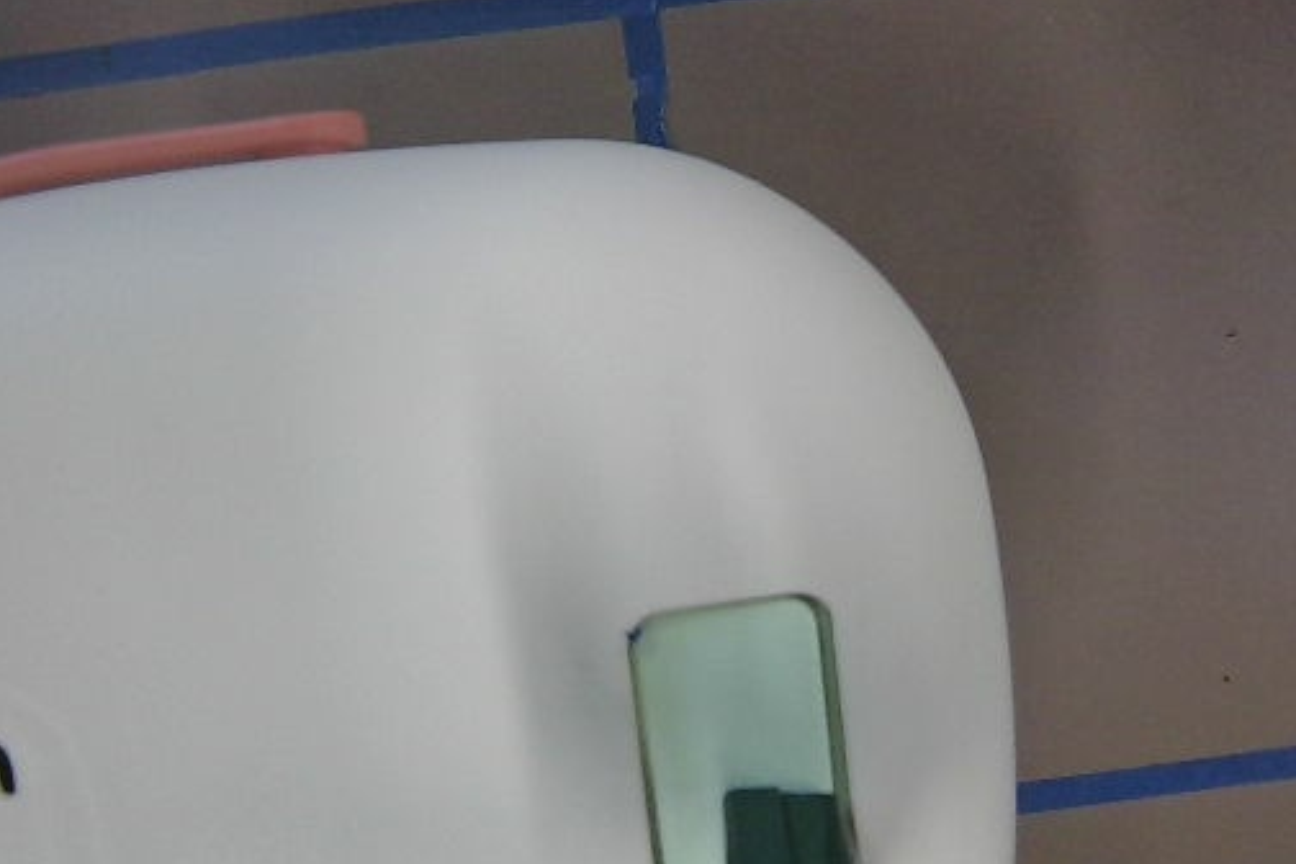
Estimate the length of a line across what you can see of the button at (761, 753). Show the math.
Real span ~ 2.6 cm
Edges: (643, 766), (845, 744)
Apparent span = sqrt((845 - 643)**2 + (766 - 744)**2) = 203 px
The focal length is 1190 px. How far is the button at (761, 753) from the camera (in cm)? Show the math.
Depth = focal length * real span / apparent span = 1190 * 2.6 / 203 = 15.2 cm
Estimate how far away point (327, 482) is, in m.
0.146
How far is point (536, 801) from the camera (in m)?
0.151
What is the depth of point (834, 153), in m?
0.318
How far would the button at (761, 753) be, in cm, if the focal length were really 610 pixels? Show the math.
Depth = focal length * real span / apparent span = 610 * 2.6 / 203 = 7.8 cm
